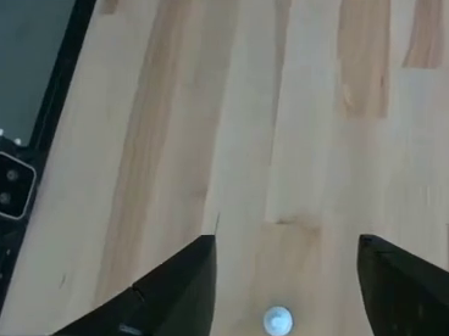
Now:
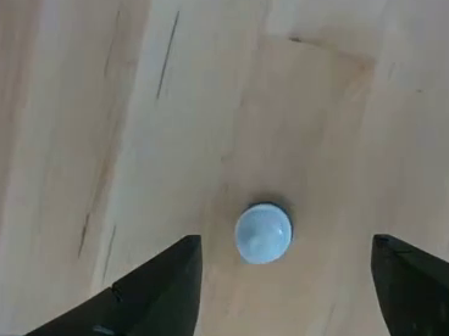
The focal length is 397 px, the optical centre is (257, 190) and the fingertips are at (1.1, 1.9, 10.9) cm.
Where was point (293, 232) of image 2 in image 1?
[294, 321]
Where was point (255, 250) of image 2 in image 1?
[274, 327]
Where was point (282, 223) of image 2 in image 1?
[287, 315]
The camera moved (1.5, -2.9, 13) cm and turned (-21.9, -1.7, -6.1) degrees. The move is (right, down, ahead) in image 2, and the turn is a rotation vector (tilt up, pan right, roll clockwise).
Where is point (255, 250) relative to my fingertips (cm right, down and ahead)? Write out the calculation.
Same point in image 1: (274, 327)
Lens distortion: small
With the camera's turn undone = (274, 327) rotated by (21.9, 1.7, 6.1) degrees = (279, 172)
Shift in y = 172 - 250 = -78 px
Pixels from centre = 172 - 190 = -18 px
Depth = (focal length · move down - pixels from centre · move ahead) / shift = (397 · (-2.9) - (-18) · 13) / (-78) = (-1151.3 - (-234)) / (-78) = -917.3 / (-78) = 11.8 cm
Right of the camera = (x - centre x) · depth / focal length = (255 - 257) · 11.8 / 397 = -0.1 cm
Down from the camera = (y - centre y) · depth / focal length = (250 - 190) · 11.8 / 397 = 1.8 cm
Offset = (right, down, depth) - fingertips = (-0.1, 1.8, 11.8) - (1.1, 1.9, 10.9) = (-1.2, -0.1, 0.9) cm
Between the fingers? maybe
